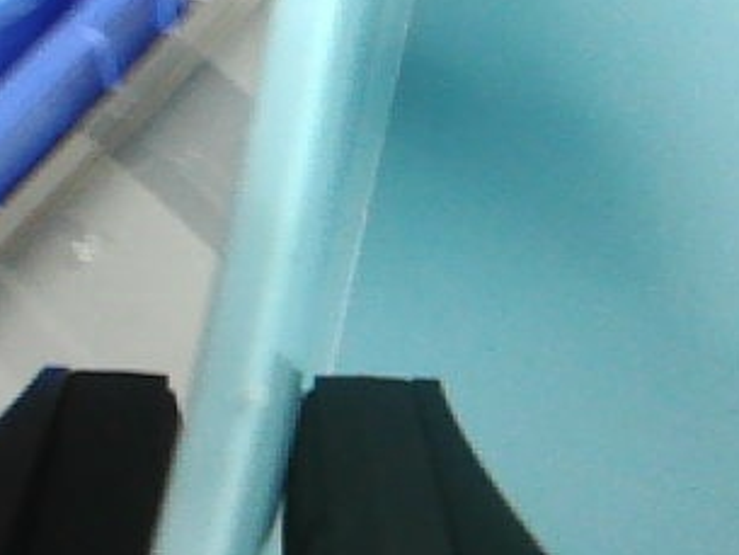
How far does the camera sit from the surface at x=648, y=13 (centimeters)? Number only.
18.8

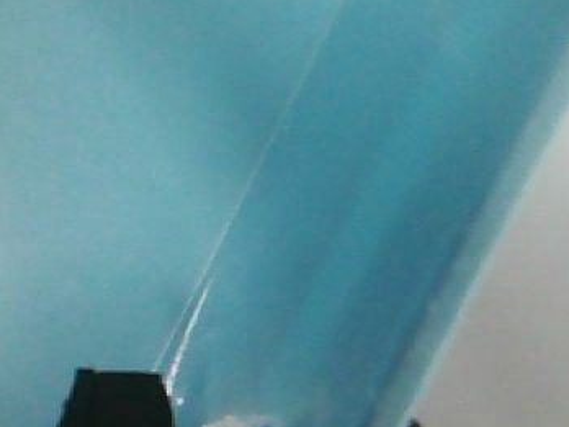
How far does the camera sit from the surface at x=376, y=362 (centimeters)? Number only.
8.2

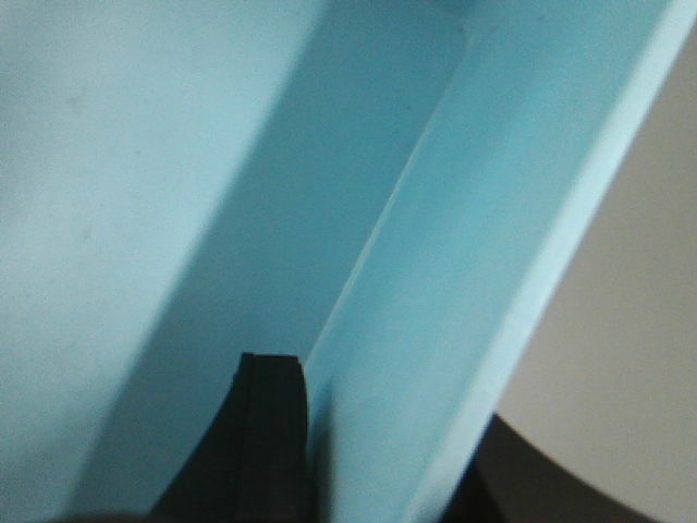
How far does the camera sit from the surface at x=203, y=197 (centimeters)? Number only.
15.2

